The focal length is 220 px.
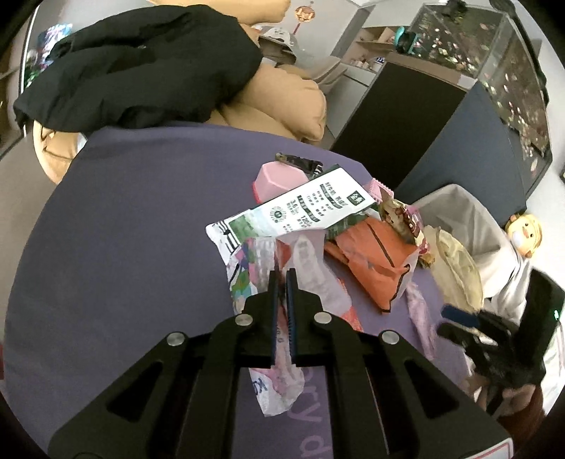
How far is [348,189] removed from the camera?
0.207 meters

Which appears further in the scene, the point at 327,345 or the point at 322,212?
the point at 322,212

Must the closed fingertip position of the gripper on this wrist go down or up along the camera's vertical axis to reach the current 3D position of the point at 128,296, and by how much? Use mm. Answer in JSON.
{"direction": "down", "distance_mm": 19}

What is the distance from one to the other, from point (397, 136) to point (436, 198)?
218mm

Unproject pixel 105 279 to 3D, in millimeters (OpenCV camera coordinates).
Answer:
(-138, 43, 126)

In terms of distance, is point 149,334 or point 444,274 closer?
point 149,334

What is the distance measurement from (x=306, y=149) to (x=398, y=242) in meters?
0.246

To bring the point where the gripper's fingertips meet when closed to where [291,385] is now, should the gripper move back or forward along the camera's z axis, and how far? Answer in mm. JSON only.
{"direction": "back", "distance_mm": 38}

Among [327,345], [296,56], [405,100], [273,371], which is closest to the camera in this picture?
[327,345]

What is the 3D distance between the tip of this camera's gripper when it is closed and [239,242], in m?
0.059

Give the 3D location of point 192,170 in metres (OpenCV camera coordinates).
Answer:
(-0.108, -0.068, 0.246)

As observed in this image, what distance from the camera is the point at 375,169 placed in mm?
615

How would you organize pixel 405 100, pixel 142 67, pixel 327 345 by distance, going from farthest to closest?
pixel 405 100 → pixel 142 67 → pixel 327 345

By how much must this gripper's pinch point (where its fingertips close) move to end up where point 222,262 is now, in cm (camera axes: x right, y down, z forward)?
(-5.0, -0.3, 5.2)

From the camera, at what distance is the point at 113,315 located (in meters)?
0.113

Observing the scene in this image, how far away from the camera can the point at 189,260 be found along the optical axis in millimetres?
171

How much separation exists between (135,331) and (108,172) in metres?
0.189

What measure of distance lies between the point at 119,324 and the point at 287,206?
17.1 cm

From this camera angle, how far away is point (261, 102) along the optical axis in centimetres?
50.6

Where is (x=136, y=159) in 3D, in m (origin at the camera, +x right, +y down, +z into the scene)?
(-0.184, -0.085, 0.223)

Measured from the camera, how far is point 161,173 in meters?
0.224

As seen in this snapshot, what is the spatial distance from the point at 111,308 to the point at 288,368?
131 mm

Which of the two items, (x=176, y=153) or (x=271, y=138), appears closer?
(x=176, y=153)

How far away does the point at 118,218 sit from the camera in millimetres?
165

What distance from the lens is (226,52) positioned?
0.402 meters

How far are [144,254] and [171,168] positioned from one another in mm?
124

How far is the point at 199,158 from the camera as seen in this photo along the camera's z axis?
26.7 cm
